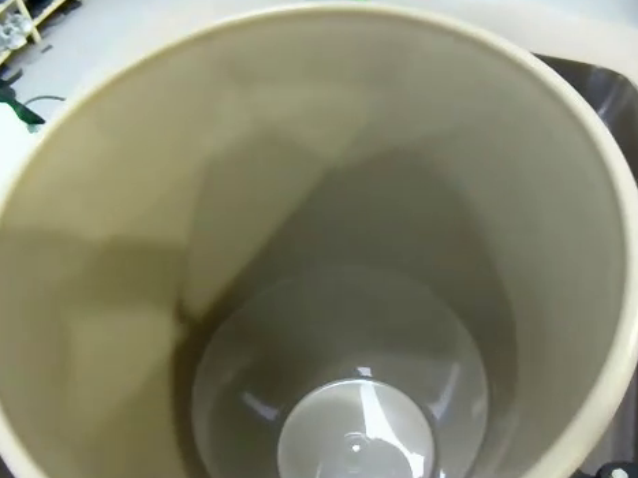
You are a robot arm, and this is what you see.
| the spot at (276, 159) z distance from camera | 5.3 inches |
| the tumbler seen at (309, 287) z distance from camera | 6.3 inches |
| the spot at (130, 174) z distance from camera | 4.5 inches |
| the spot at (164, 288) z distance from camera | 5.1 inches |
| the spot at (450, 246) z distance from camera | 5.3 inches |
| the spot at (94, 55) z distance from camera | 85.2 inches |
